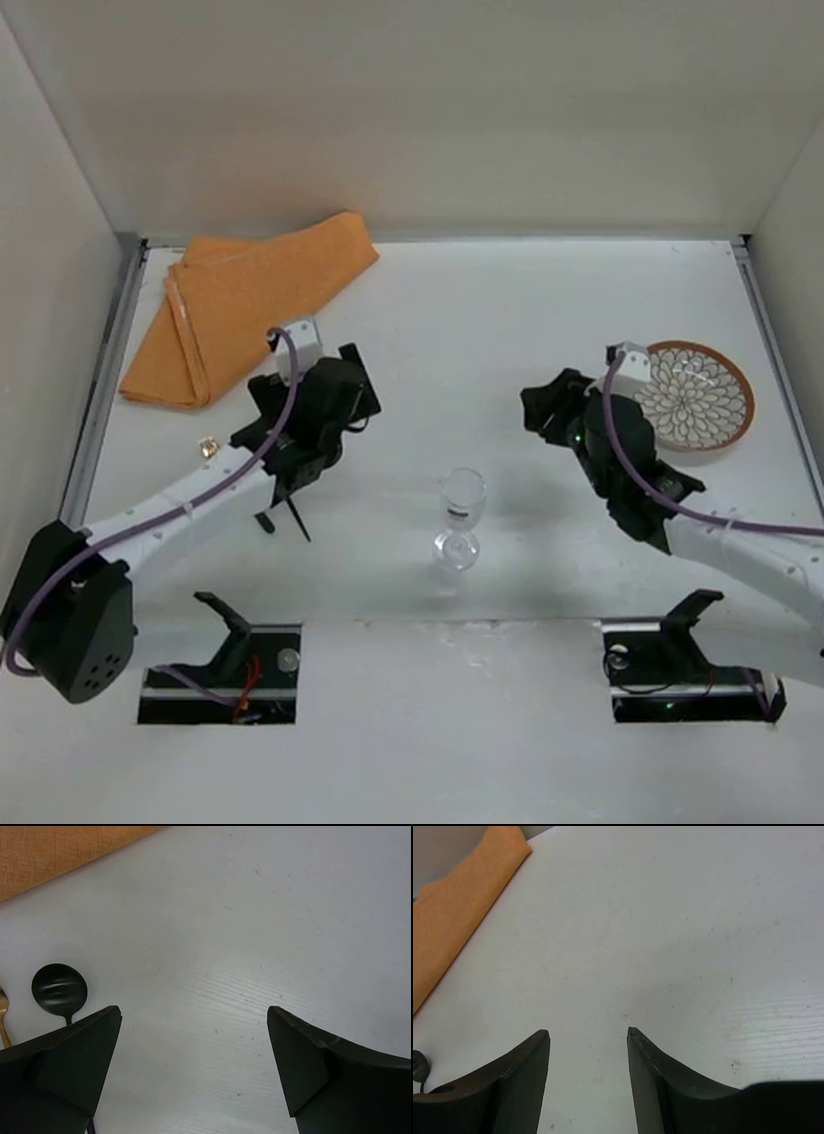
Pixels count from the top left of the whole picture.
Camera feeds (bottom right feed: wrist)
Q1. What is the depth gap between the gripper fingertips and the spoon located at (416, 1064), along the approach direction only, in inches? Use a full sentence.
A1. The forward offset of the spoon located at (416, 1064) from the gripper's fingertips along the approach axis is 4.9 in.

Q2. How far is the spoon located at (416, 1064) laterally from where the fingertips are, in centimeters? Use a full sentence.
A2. Compared with the fingertips, the spoon located at (416, 1064) sits off to the side by 28.1 cm to the left.

